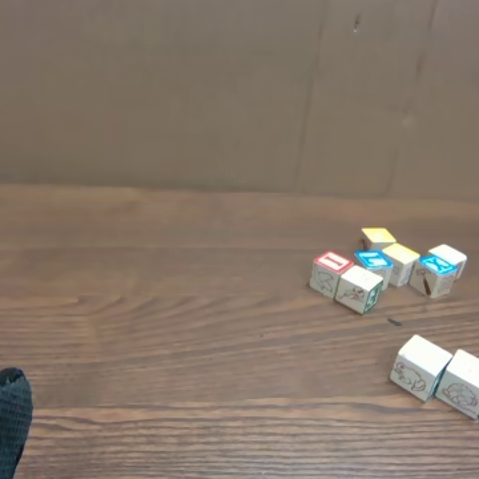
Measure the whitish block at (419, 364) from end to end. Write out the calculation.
Physical size ≈ 3.8 cm
Endpoints: (407, 389), (430, 344)
Size in pixels = sqrt((430 - 407)^2 + (389 - 344)^2) = 51 px
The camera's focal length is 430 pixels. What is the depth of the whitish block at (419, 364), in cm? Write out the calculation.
Distance = focal length * physical size / size in pixels = 430 * 3.8 / 51 = 32.0 cm
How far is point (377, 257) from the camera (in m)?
0.435
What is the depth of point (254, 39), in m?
0.536
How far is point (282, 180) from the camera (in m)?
0.630
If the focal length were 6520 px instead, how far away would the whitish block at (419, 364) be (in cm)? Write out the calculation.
Distance = focal length * physical size / size in pixels = 6520 * 3.8 / 51 = 485.8 cm
